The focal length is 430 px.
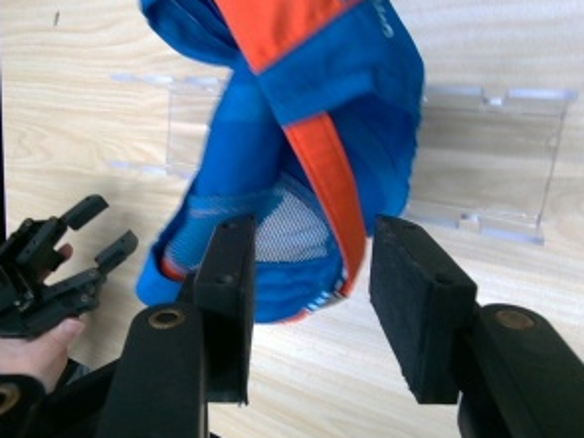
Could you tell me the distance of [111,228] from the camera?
0.43 metres

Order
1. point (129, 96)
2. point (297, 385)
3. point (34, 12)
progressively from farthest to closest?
point (34, 12) → point (129, 96) → point (297, 385)

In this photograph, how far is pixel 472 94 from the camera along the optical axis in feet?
0.86

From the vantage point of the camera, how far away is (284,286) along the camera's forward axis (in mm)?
186

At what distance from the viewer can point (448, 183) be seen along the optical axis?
0.28m

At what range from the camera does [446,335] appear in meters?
0.08

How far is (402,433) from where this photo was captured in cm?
30.9

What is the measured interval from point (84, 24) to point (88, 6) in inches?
0.67

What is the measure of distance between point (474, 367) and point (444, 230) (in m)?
0.22

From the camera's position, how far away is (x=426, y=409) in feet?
0.98

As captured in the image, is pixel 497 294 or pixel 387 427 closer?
pixel 497 294

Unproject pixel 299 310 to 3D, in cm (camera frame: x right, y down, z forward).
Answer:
(0.3, 4.0, 18.8)

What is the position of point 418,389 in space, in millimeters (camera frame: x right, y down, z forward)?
(24, 32, 81)

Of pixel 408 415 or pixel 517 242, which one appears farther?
pixel 408 415

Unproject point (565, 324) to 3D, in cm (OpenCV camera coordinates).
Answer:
(15.9, 6.1, 25.5)

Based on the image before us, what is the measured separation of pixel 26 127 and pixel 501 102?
0.48 metres

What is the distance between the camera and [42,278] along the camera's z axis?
0.38 m

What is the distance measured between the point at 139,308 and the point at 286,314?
0.919 feet

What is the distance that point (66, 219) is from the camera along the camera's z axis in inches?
14.76

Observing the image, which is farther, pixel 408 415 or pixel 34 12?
pixel 34 12

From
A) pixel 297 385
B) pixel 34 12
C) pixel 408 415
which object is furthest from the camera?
pixel 34 12

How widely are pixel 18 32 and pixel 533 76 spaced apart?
508 mm

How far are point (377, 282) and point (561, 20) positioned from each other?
8.59 inches
